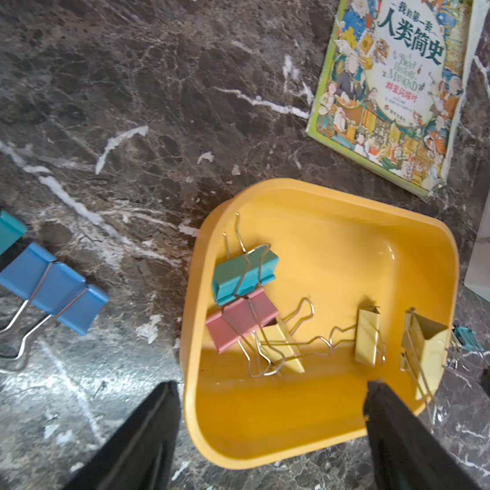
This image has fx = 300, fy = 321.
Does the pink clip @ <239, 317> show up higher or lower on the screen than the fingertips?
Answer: higher
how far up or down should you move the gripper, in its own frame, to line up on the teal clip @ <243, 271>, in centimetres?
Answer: 3.3 cm down
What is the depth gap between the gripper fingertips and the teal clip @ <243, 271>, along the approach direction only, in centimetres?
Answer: 11.7 cm
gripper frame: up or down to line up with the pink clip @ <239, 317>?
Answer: down
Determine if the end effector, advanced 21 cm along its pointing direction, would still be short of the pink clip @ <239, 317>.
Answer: no
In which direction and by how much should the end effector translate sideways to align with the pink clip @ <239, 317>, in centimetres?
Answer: 2.4 cm to the left
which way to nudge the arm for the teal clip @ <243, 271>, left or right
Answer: left
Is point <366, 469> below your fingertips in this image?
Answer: yes
